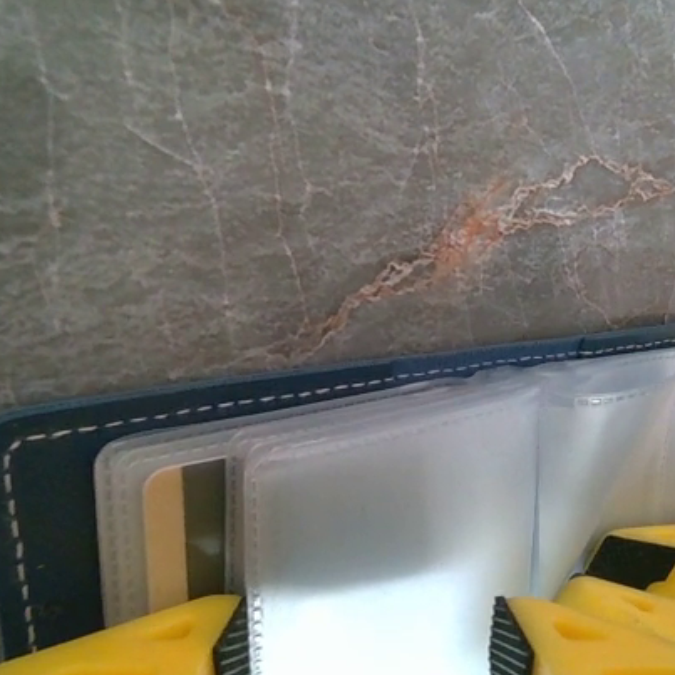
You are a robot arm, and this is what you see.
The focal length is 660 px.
> Is the navy wallet less than 12 centimeters from where the fingers end?
[A] No
[B] Yes
B
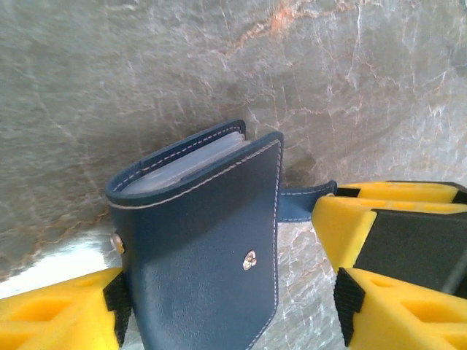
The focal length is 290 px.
> Is the bare metal snap at (250, 260) less than 2 centimeters from where the fingers end?
[A] Yes
[B] No
B
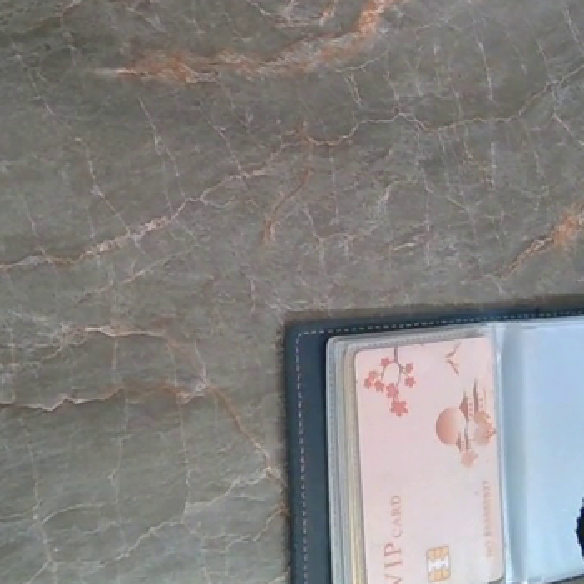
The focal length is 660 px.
> Is the pink card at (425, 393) less than 6 centimeters from where the fingers end?
[A] No
[B] Yes
A
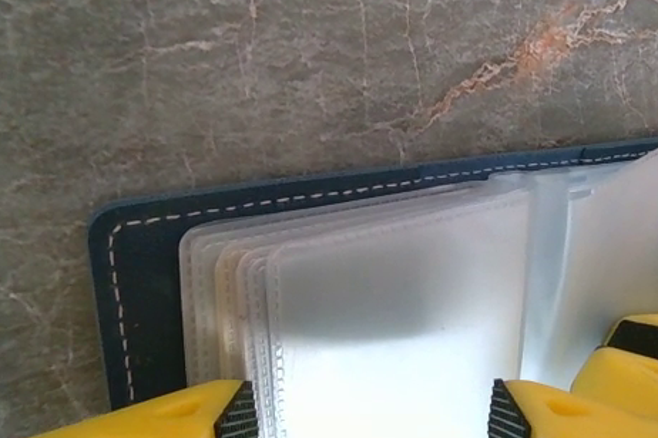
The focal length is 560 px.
> Is the navy wallet less than 2 centimeters from where the fingers end?
[A] No
[B] Yes
A
